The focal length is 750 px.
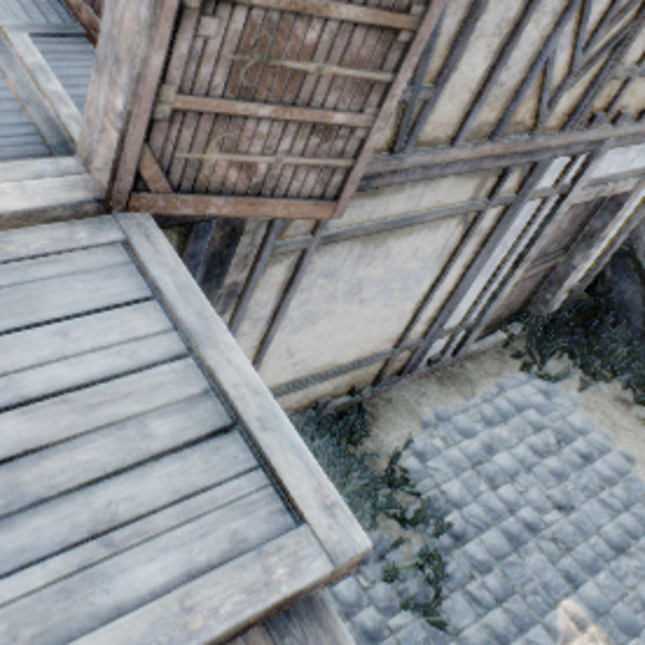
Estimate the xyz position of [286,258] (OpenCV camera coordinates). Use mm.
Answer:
(-239, -438, 4728)

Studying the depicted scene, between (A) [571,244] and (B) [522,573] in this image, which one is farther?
(A) [571,244]

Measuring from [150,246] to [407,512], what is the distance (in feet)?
13.9

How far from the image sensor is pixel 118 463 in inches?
100

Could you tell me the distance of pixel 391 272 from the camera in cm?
578

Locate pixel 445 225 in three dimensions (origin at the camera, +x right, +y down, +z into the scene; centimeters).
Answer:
(92, -78, 572)

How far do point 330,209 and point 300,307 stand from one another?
1612 millimetres

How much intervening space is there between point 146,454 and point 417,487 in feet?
14.5

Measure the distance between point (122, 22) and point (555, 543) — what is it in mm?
5980

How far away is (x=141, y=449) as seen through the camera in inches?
103

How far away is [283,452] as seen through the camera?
2.78 m

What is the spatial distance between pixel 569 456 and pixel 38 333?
6335 millimetres

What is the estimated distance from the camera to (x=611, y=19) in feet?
15.9

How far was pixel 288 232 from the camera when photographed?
452 centimetres

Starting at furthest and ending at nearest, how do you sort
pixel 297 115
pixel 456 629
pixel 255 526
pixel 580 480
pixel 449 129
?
pixel 580 480 > pixel 456 629 > pixel 449 129 > pixel 297 115 > pixel 255 526

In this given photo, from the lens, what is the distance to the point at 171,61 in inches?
111

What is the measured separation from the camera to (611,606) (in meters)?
6.88

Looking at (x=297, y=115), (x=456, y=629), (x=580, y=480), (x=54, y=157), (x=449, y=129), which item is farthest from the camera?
(x=580, y=480)

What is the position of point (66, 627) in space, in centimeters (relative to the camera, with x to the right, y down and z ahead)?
(-71, 81, 218)

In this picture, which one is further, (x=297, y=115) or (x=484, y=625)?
(x=484, y=625)

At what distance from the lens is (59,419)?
2571 mm

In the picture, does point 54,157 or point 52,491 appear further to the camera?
point 54,157

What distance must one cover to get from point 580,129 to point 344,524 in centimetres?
427
